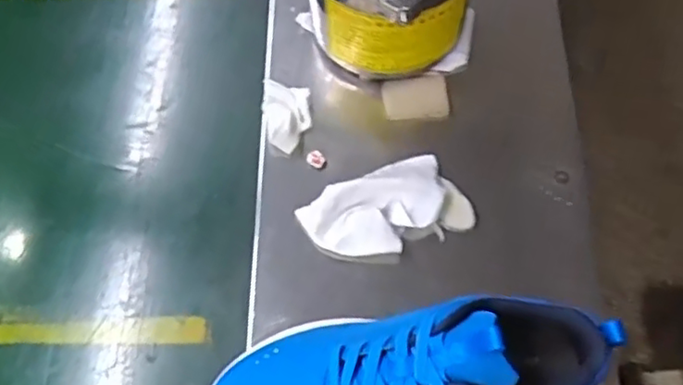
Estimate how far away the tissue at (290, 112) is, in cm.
55.2
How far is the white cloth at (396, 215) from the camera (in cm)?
51.5
